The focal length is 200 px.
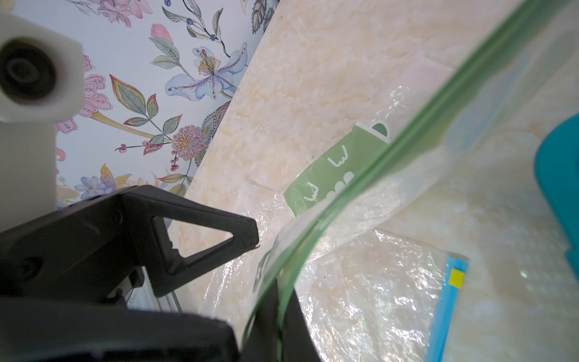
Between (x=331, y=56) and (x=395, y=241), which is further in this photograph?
(x=331, y=56)

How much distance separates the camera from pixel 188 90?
0.500 m

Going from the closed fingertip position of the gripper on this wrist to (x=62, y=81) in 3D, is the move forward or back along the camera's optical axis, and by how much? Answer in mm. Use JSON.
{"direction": "back", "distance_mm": 19}

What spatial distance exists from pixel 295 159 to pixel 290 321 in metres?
0.288

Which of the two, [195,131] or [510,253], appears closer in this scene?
[510,253]

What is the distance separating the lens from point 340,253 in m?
0.258

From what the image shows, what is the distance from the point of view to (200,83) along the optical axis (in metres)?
0.511

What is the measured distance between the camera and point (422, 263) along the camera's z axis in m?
0.207

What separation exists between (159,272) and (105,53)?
463 millimetres

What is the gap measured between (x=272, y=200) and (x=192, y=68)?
0.370 metres

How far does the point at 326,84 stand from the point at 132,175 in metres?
0.489

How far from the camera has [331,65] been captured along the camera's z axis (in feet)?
1.164

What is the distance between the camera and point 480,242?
18.7 cm

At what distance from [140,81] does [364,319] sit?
0.559 metres

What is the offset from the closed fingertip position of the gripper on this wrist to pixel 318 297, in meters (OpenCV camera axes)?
(0.045, 0.097, 0.164)

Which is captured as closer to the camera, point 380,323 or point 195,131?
point 380,323

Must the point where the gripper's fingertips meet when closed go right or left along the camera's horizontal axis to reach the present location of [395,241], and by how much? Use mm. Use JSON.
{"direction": "right", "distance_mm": 126}

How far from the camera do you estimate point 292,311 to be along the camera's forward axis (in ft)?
0.232

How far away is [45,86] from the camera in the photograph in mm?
72

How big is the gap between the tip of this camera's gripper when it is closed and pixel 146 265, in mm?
81

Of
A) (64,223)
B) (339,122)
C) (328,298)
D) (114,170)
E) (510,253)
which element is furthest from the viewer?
(114,170)

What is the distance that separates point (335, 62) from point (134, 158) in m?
0.486

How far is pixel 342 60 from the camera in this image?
34.3cm

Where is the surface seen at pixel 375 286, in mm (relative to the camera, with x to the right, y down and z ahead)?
(104, 117, 225)

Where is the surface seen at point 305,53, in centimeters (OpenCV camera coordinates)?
(4.4, -22.4, 40.6)

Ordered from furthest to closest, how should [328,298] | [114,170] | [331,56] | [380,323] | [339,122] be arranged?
[114,170]
[331,56]
[339,122]
[328,298]
[380,323]

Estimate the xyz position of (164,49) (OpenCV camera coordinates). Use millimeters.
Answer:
(-257, -251, 438)
